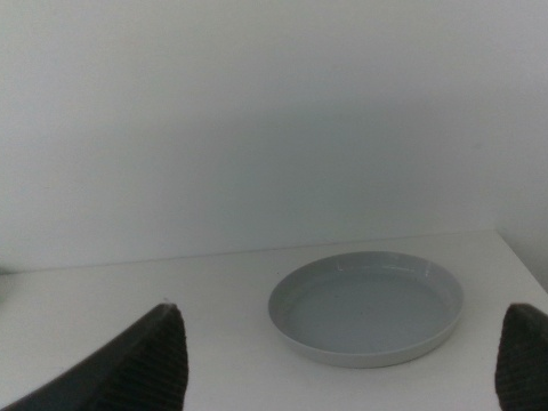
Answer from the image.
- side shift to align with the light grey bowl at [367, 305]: right 0.05 m
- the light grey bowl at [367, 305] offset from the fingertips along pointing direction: 0.35 m
